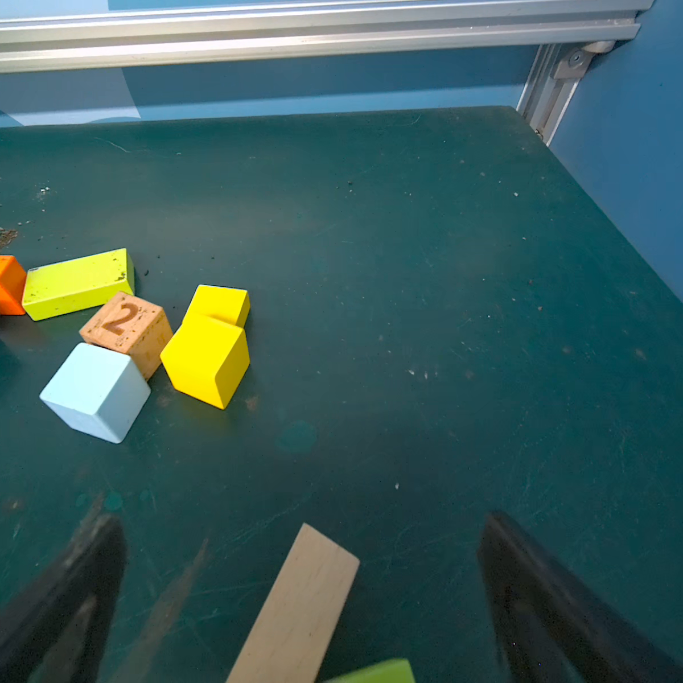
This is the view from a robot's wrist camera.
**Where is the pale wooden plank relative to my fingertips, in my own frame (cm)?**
right 0.1 centimeters / down 5.4 centimeters / forward 1.7 centimeters

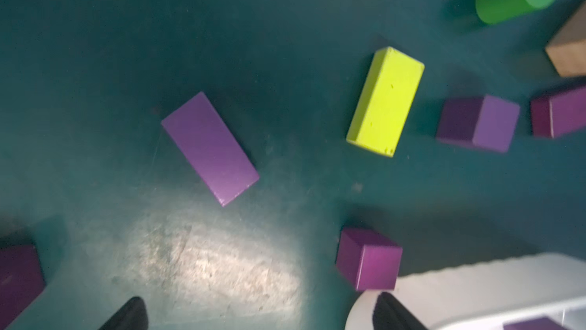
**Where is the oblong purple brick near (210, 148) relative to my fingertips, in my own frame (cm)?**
left 2.9 centimeters / up 1.7 centimeters / forward 7.8 centimeters

